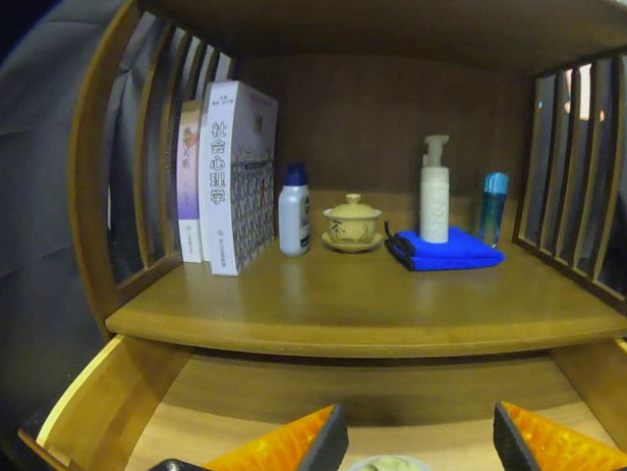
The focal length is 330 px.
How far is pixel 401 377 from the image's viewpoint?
34.4 cm

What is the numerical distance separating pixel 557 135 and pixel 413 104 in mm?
237

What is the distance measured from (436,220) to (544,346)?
272 mm

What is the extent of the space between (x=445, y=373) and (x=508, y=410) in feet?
0.873

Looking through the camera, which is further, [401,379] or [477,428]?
[401,379]

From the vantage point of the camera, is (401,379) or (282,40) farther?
(282,40)

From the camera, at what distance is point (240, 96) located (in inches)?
13.56

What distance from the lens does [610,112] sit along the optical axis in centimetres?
25.7

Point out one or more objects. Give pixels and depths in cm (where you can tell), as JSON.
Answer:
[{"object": "bench", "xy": [368, 307], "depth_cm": 29.6}, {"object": "blue cloth", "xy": [446, 250], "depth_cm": 39.1}, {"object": "pulled-open wooden drawer", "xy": [104, 399]}]

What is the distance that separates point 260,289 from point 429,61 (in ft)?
1.585

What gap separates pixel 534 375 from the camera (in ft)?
0.988

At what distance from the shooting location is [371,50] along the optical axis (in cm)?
46.7

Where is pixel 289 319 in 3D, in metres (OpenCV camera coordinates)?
(-0.023, 0.082, 0.282)

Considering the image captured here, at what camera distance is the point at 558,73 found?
1.178ft

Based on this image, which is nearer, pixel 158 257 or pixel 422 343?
pixel 422 343

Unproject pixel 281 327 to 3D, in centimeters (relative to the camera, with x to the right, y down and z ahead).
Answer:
(-3.0, 8.6, 27.0)

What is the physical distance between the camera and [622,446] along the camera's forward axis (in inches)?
5.72

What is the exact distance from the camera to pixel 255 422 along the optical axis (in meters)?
0.291
